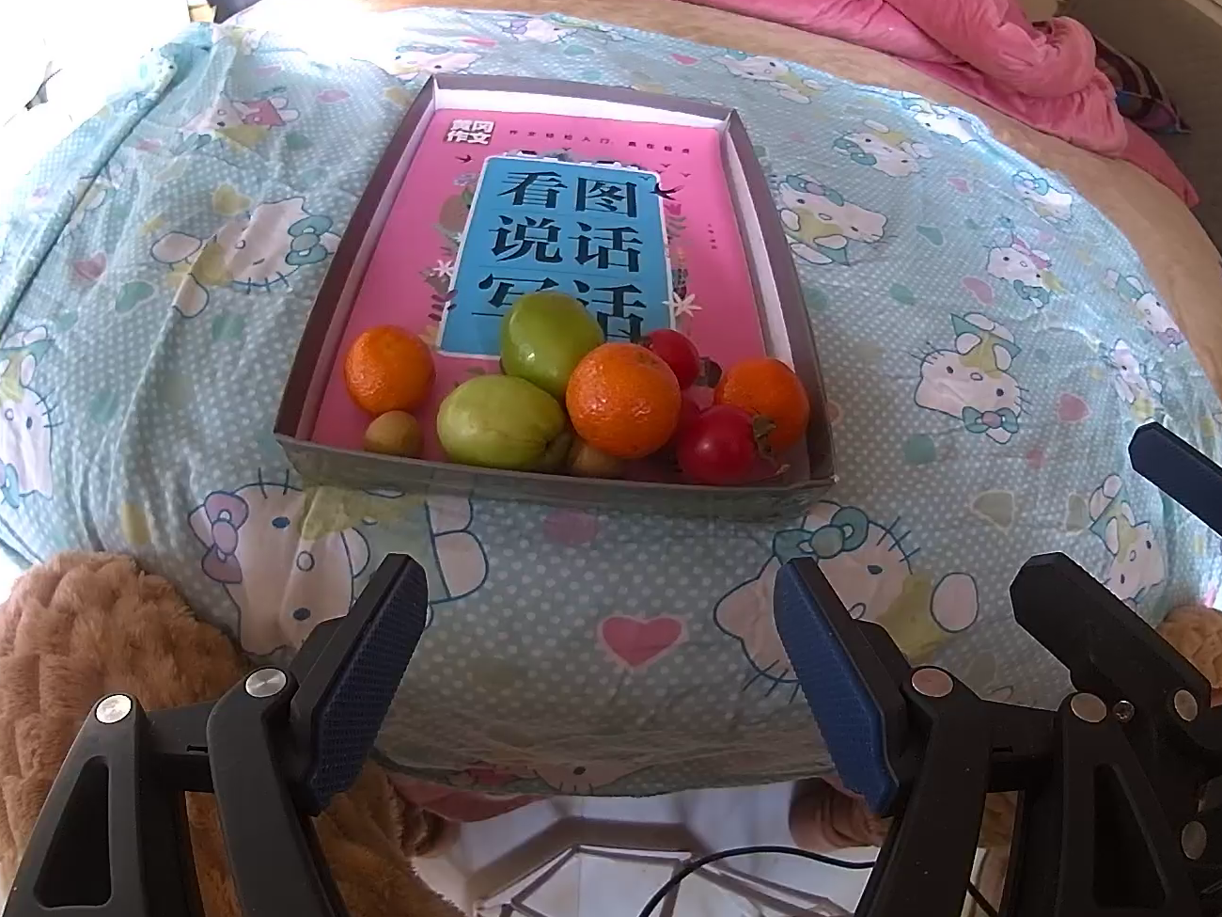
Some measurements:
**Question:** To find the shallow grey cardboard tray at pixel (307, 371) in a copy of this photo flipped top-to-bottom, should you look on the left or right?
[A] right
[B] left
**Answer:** B

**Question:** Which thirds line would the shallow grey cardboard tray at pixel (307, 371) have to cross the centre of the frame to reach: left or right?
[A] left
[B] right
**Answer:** B

